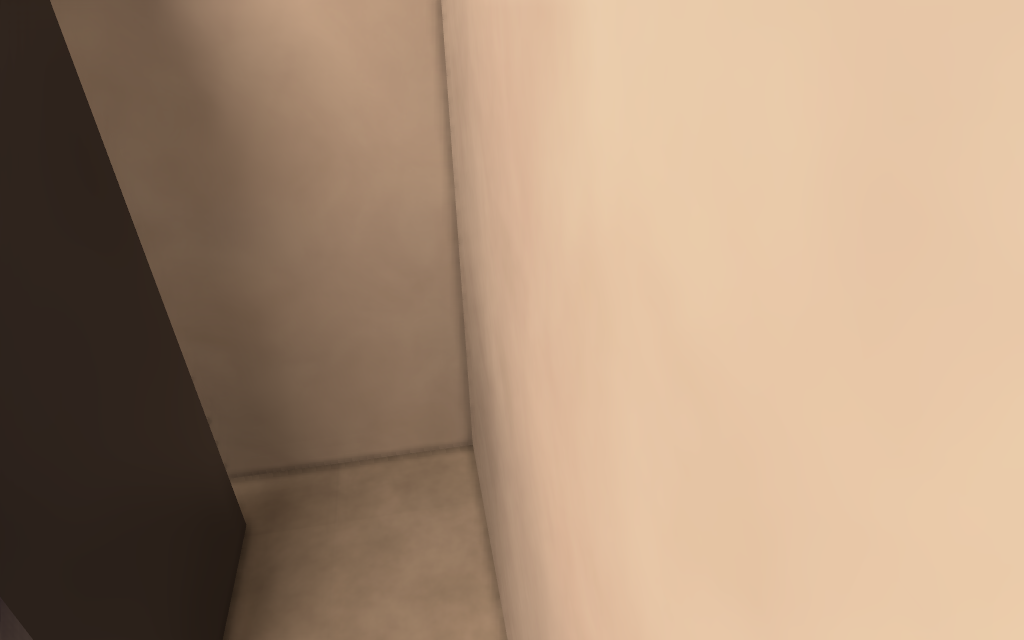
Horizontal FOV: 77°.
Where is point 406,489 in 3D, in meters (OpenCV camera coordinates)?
(-0.376, 0.604, 2.281)

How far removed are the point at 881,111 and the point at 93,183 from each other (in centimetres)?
158.0

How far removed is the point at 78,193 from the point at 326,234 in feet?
2.223

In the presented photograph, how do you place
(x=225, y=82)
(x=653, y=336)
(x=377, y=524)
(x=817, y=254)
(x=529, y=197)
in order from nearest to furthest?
(x=817, y=254) < (x=653, y=336) < (x=529, y=197) < (x=225, y=82) < (x=377, y=524)

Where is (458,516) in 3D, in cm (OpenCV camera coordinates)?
(-18.2, 66.9, 217.7)

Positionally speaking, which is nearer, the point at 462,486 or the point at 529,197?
the point at 529,197

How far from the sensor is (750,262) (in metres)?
0.261

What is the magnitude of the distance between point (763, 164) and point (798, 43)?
44 mm

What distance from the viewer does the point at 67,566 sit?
1.128 meters

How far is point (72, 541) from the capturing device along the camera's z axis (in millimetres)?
1151

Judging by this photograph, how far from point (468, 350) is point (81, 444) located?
1.113 meters

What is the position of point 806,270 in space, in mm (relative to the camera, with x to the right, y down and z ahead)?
(103, -17, 224)

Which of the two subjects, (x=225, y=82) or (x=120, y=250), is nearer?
(x=120, y=250)

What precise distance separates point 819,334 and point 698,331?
0.098m

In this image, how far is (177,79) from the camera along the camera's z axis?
5.269ft

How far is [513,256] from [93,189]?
1.038 m

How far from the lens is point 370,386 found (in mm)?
2227

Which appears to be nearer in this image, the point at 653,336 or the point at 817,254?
the point at 817,254

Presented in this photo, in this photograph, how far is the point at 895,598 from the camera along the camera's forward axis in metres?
0.198

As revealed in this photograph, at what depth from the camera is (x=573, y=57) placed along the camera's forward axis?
0.484m

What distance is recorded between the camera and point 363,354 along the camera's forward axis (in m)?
2.150

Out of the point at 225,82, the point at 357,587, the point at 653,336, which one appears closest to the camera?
the point at 653,336

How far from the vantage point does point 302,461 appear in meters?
2.357
